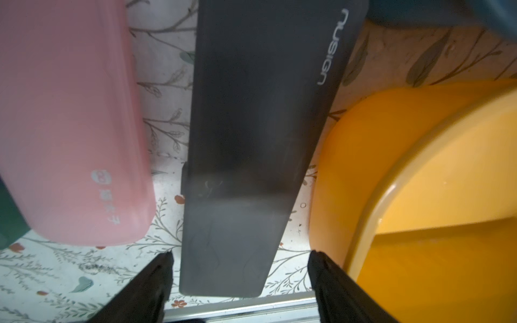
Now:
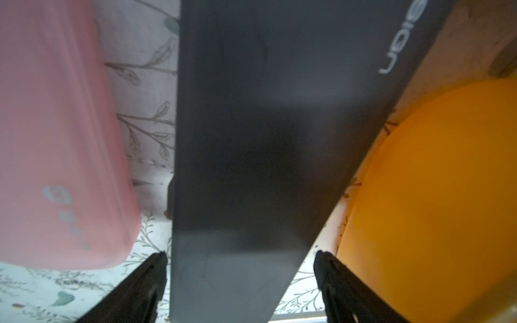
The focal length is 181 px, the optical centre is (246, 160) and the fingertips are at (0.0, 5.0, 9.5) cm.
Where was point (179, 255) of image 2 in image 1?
[189, 225]
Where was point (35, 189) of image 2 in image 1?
[85, 173]
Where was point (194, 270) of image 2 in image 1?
[200, 238]
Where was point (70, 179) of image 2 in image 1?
[110, 167]
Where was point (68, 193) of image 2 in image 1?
[109, 175]
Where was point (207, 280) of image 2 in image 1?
[211, 247]
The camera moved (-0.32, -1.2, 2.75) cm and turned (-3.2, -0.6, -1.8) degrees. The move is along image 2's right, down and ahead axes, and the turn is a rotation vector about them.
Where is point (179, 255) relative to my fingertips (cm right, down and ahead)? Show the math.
Match in image 1: (189, 225)
Lens distortion: small
Without the rotation = (189, 225) rotated by (3.2, 0.6, 1.8) degrees = (190, 212)
Disparity in y = 212 - 255 = -43 px
Pixels from centre = 212 - 160 = 52 px
Depth = (focal length * move down - pixels from centre * move ahead) / disparity = (181 * (-1.2) - 52 * 2.75) / (-43) = (-217.2 - 143) / (-43) = -360.2 / (-43) = 8.4 cm
Right of the camera: about -3.1 cm
Down from the camera: about 4.2 cm
Offset = (right, down, depth) - fingertips = (-3.1, 4.2, 8.4) - (0.0, 5.0, 9.5) = (-3.1, -0.8, -1.1) cm
Between the fingers? maybe
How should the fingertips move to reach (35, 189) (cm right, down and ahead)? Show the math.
Match in image 1: (85, 173)
Lens distortion: small
Without the rotation = (85, 173) rotated by (3.2, 0.6, 1.8) degrees = (88, 158)
Disparity in x = 88 - 35 = 53 px
Pixels from centre = 88 - 246 = -158 px
Depth = (focal length * move right - pixels from centre * move ahead) / disparity = (181 * (-0.32) - (-158) * 2.75) / 53 = (-57.92 - (-434.5)) / 53 = 376.58 / 53 = 7.1 cm
Right of the camera = (x - centre x) * depth / focal length = (35 - 246) * 7.1 / 181 = -8.3 cm
Down from the camera = (y - centre y) * depth / focal length = (189 - 160) * 7.1 / 181 = 1.1 cm
Offset = (right, down, depth) - fingertips = (-8.3, 1.1, 7.1) - (0.0, 5.0, 9.5) = (-8.3, -3.9, -2.4) cm
Between the fingers? no
